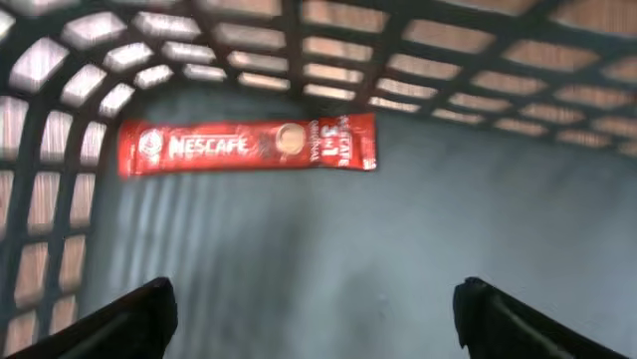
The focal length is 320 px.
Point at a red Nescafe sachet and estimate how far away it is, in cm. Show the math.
Position in the image: (250, 146)
Edges: (119, 149), (375, 141)
Apparent size = √((375 - 119)² + (149 - 141)²) = 256 px
Physical size ≈ 15.4 cm
Distance = focal length × physical size / apparent size = 320 × 15.4 / 256 = 19.2 cm
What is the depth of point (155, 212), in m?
0.202
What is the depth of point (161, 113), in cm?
19.4
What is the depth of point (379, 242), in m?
0.204
